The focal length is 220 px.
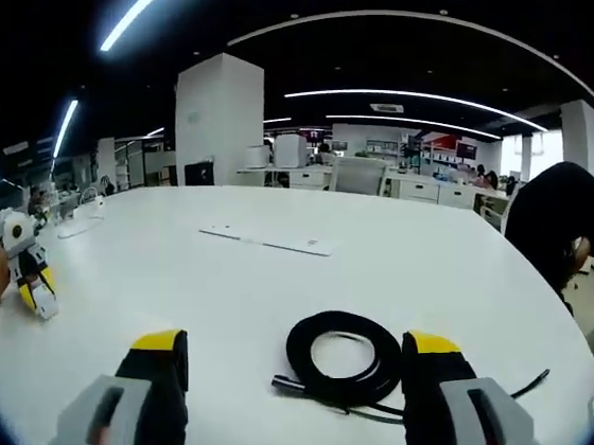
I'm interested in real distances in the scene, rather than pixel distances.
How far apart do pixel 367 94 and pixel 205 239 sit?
5241mm

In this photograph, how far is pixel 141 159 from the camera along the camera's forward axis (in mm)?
4890

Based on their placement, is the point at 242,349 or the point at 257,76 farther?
the point at 257,76

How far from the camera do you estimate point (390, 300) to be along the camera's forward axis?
0.739ft

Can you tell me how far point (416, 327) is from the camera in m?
0.178

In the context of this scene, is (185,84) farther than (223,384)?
Yes

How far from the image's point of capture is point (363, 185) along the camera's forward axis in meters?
1.607

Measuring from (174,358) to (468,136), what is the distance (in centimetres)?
679.5

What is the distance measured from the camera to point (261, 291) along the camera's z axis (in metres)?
0.247

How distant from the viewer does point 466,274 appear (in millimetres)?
263

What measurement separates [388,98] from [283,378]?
569.3 centimetres

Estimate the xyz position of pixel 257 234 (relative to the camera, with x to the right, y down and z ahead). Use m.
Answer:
(-0.078, 0.024, 0.435)

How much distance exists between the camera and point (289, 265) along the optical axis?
0.311 meters

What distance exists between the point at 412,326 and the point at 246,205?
603 millimetres

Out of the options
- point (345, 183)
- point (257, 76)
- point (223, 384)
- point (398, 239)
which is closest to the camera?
point (223, 384)

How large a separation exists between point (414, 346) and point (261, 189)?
98.5 cm

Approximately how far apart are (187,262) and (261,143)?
3.469 m

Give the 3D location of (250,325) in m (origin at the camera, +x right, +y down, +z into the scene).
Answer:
(-0.043, 0.096, 0.191)

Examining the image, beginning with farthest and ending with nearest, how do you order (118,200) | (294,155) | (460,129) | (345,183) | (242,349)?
1. (460,129)
2. (294,155)
3. (345,183)
4. (118,200)
5. (242,349)

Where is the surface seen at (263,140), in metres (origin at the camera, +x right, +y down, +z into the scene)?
(-0.547, -1.371, 3.527)

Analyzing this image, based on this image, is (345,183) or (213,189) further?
(345,183)

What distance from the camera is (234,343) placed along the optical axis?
16.7 centimetres

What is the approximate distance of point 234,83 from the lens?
8.949 ft
